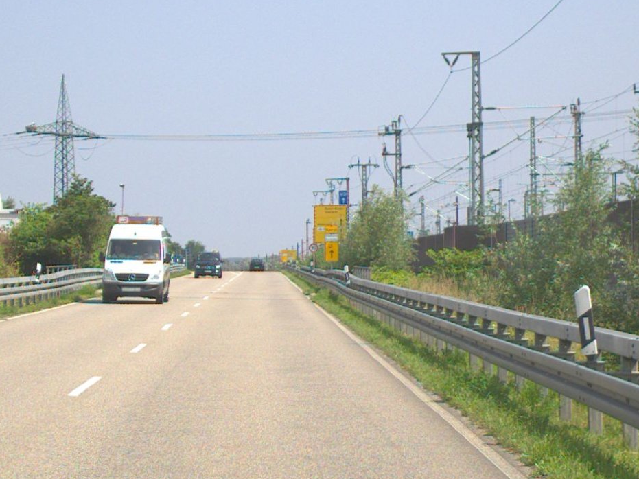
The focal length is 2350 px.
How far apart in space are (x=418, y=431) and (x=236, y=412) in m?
2.96

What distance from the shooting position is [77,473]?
16189mm

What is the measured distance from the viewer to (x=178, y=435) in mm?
19761

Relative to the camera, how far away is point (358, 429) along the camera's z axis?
68.0 ft

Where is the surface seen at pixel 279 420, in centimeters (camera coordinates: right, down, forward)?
(-37, 166, 2169)

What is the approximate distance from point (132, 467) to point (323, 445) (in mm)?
2557

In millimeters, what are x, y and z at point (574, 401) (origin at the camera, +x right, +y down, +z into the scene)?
(2465, 1560, 22771)

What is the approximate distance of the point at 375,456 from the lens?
17918 mm

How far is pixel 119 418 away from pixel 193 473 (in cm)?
539

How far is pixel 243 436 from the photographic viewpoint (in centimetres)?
1978

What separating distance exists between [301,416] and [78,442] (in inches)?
151

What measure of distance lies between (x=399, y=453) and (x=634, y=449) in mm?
1872

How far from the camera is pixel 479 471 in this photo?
16675mm

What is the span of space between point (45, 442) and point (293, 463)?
8.73ft

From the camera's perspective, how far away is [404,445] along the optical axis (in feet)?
62.1

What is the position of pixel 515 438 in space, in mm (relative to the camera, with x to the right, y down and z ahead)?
(1620, 1635, 19373)

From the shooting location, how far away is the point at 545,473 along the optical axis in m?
16.5

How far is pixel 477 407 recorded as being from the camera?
23.6 metres
